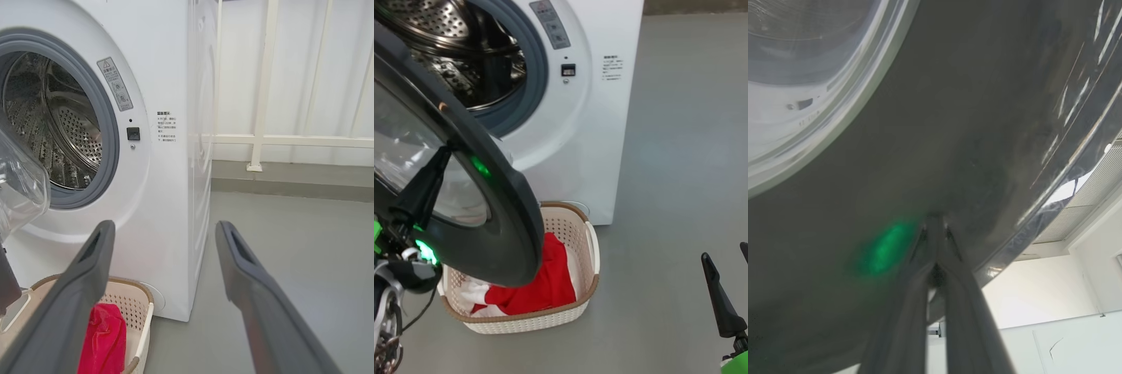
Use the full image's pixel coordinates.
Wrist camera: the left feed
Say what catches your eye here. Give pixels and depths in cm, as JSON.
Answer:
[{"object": "drum", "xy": [58, 129], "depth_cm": 72.1}]

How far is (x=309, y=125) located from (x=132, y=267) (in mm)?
993

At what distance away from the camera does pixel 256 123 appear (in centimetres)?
110.0

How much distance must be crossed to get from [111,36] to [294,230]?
824 mm

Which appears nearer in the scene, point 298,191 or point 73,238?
point 73,238

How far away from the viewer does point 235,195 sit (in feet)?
3.739

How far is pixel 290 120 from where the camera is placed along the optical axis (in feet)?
3.818

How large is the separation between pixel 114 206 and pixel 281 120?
942 millimetres

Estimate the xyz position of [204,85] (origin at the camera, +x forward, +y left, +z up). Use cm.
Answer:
(47.9, -3.1, 18.8)

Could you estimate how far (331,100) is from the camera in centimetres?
111.2

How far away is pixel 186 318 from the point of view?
21.92 inches

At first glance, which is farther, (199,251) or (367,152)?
(367,152)

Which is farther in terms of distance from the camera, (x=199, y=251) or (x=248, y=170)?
(x=248, y=170)

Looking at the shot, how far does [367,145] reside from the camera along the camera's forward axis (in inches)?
43.35

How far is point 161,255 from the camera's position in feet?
1.606

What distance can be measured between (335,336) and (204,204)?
39.2 centimetres

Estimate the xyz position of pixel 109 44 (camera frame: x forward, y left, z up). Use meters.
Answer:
(0.351, 0.112, 0.205)

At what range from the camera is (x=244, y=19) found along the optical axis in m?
1.004
